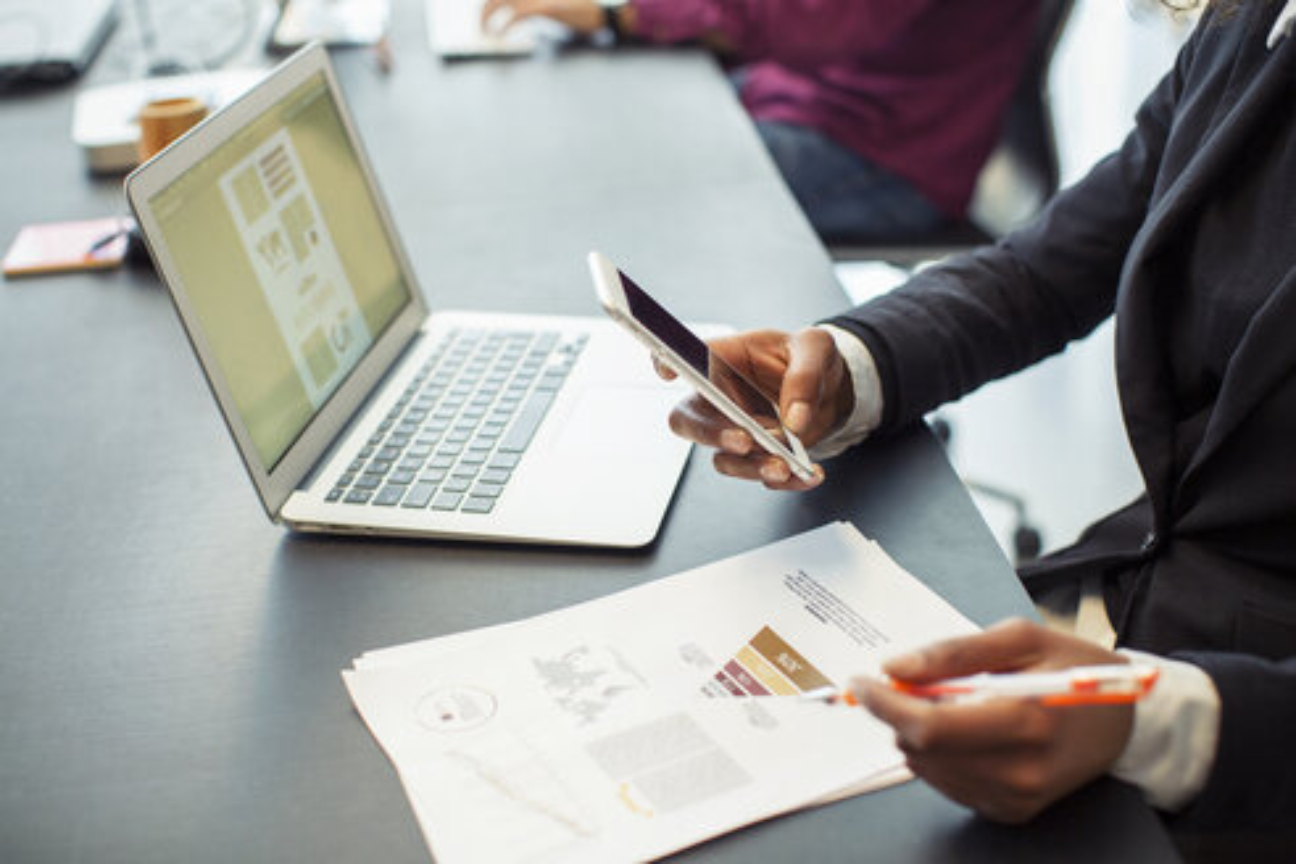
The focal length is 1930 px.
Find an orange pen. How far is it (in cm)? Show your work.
Position in the image: (1026, 686)
Endpoints: (802, 696), (1155, 683)
Apparent span = √((1155 - 802)² + (696 - 683)²) = 353 px
Actual span ≈ 14.1 cm
Depth = focal length · actual span / apparent span = 1930 · 14.1 / 353 = 77.1 cm
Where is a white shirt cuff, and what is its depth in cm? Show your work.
Position in the image: (1170, 733)
Endpoints: (1162, 810), (1181, 662)
Apparent span = √((1181 - 1162)² + (810 - 662)²) = 149 px
Actual span ≈ 6.3 cm
Depth = focal length · actual span / apparent span = 1930 · 6.3 / 149 = 81.6 cm
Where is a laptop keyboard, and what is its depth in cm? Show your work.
Position in the image: (462, 422)
Endpoints: (356, 504), (586, 335)
Apparent span = √((586 - 356)² + (504 - 335)²) = 285 px
Actual span ≈ 15.2 cm
Depth = focal length · actual span / apparent span = 1930 · 15.2 / 285 = 102.9 cm
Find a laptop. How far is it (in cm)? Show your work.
Position in the image: (380, 346)
Endpoints: (154, 162), (649, 541)
Apparent span = √((649 - 154)² + (541 - 162)²) = 623 px
Actual span ≈ 32.8 cm
Depth = focal length · actual span / apparent span = 1930 · 32.8 / 623 = 101.6 cm
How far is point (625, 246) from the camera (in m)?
1.278
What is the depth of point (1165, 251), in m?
1.035
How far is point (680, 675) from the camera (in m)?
0.869
